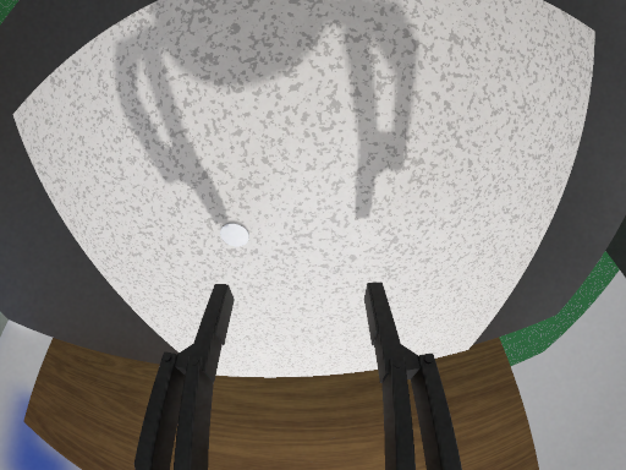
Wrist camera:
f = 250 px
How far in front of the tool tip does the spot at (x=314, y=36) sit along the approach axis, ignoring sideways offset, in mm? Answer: approximately 38 millimetres
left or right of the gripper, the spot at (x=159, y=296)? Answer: left
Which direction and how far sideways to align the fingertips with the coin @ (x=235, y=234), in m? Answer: 0.042 metres to the left
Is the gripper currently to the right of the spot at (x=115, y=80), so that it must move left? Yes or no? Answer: yes
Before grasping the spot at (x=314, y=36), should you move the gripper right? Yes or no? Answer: yes
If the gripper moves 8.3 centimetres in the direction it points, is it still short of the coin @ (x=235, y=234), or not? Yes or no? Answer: no
